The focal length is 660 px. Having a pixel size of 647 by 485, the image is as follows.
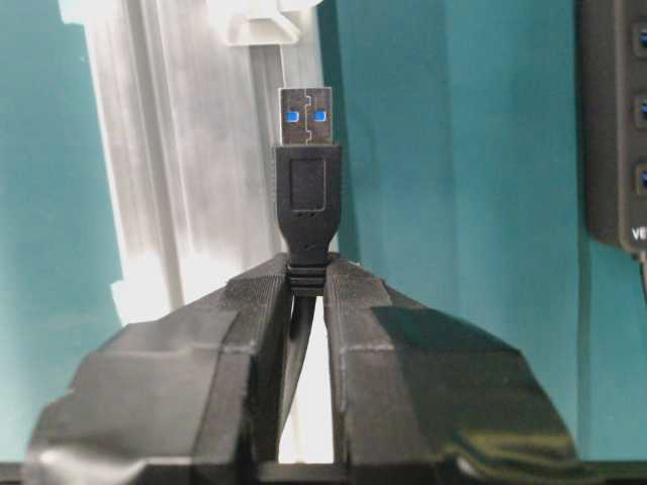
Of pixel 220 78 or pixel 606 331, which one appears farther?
pixel 606 331

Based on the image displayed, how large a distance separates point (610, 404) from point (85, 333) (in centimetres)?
18.9

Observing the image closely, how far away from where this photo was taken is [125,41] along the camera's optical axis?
170 millimetres

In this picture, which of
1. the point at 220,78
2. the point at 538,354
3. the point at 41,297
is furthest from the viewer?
the point at 538,354

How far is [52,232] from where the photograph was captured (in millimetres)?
199

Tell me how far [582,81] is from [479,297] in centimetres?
8.0

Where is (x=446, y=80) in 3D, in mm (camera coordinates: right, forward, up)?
(40, 213, 56)

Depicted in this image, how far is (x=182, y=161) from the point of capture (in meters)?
0.179

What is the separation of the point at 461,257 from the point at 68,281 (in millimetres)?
129

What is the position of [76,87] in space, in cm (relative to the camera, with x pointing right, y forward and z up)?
(-7.2, 19.1, 4.9)

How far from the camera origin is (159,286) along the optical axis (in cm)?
19.8

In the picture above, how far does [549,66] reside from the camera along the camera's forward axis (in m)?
0.216

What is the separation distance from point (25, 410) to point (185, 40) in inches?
5.00

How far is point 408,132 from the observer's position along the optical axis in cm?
21.4

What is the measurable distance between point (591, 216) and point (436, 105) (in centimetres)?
6.7

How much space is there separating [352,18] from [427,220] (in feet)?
0.228

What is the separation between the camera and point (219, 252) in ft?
0.629

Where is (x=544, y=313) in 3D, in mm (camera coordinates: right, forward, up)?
(79, 235, -22)

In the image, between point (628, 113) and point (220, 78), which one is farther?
point (628, 113)

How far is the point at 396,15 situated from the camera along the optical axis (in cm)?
20.6

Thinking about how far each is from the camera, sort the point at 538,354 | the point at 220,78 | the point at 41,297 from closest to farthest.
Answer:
the point at 220,78 < the point at 41,297 < the point at 538,354

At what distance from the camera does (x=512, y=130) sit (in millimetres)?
219

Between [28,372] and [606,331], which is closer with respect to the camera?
[28,372]
